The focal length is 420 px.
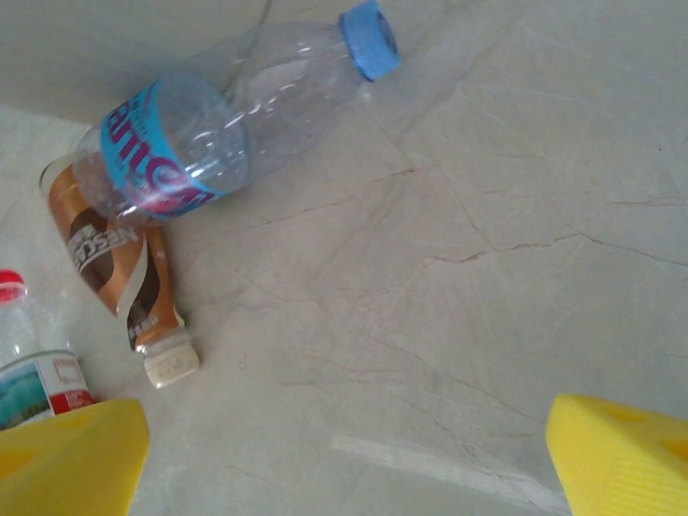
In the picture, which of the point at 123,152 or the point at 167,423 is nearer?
the point at 123,152

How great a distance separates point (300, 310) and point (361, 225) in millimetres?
63

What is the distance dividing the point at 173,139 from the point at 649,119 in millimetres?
211

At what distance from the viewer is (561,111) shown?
0.597 feet

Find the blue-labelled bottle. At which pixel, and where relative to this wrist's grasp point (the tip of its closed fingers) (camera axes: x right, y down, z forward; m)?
(215, 118), offset (-0.065, -0.107, 0.124)

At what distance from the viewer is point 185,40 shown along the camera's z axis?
237 millimetres

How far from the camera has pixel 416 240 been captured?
21.4 cm

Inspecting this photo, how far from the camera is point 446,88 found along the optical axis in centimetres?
20.7

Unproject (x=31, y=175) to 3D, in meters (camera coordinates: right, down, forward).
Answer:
(-0.306, -0.084, 0.417)

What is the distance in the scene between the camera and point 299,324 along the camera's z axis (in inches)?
9.83

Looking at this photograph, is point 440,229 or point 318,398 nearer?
point 440,229

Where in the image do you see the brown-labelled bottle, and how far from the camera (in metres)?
[113, 253], 0.266 metres

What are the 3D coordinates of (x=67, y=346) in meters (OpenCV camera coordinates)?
(-0.245, 0.079, 0.377)

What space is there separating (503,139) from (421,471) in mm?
166

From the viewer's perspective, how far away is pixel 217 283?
0.931ft

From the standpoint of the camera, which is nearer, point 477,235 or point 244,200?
point 477,235

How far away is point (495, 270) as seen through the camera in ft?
0.639

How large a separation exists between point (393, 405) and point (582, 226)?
0.406 ft

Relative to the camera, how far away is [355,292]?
0.231 metres
